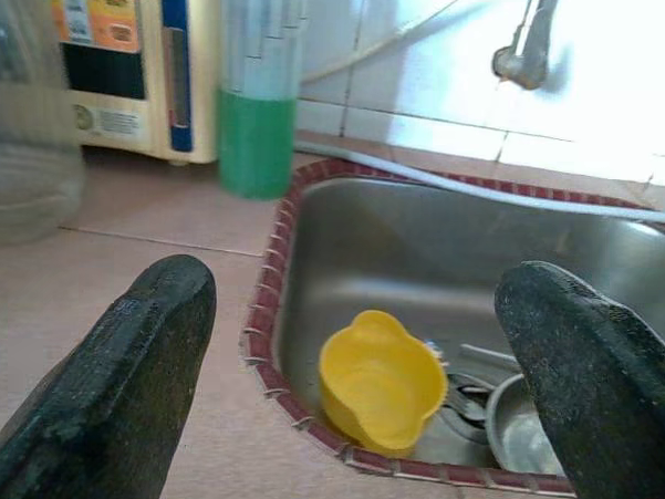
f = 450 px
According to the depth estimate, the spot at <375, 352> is 0.401 m from the camera.
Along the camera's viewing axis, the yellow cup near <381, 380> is 0.381 m out.
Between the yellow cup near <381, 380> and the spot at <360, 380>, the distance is 0.021 m.
